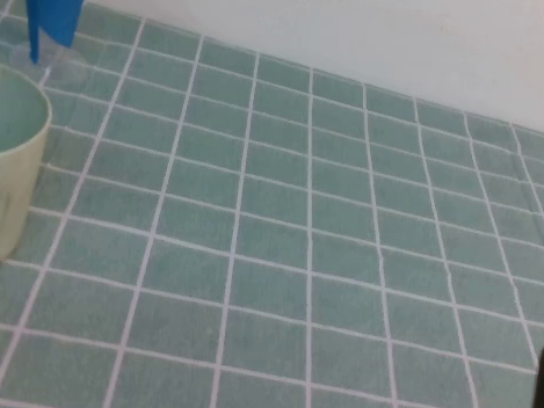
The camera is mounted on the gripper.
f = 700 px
Distance from camera to the spot at pixel (180, 12) minus distance to the spot at pixel (65, 57): what is it? Tell me briefly.
Answer: I'd say 7.7 centimeters.
i need the depth for the spot at pixel (121, 161)
Tell me briefly.
Answer: The camera is 43.6 centimeters from the spot at pixel (121, 161).
Next: the spot at pixel (195, 177) or the spot at pixel (36, 386), which is closer to the camera? Tell me briefly.
Answer: That would be the spot at pixel (36, 386).
How far does the camera sit from the spot at pixel (356, 14)? Tell me briefly.
Answer: The camera is 56.2 centimeters from the spot at pixel (356, 14).
Tell me the distance from the viewpoint to the spot at pixel (252, 312). Tell me briefly.
Answer: About 38.1 centimeters.
